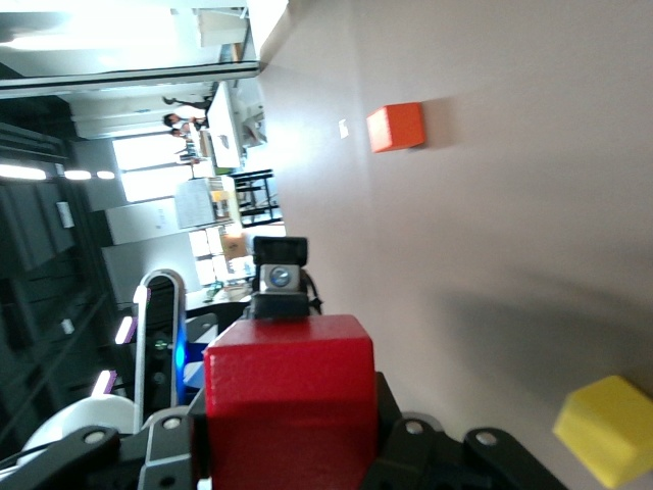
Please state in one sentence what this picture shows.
The picture shows a sideways view of an indoor workspace in which a red block is held close to the camera by a black gripper, with other coloured blocks resting on a pale surface.

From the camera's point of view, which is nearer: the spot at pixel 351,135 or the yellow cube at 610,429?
The yellow cube at 610,429

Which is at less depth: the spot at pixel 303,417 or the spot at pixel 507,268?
The spot at pixel 303,417

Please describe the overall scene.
The image is rotated onto its side and shows a large indoor room with a dark ceiling, bright lights and windows, and people near tables in the background. In the foreground, black gripper parts surround a red block, with a camera-like device just beyond it. A smaller orange-red block and a yellow block rest on the smooth, pale surface at the right.

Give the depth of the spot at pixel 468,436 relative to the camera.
109mm

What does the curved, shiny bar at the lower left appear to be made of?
It appears to be metal.

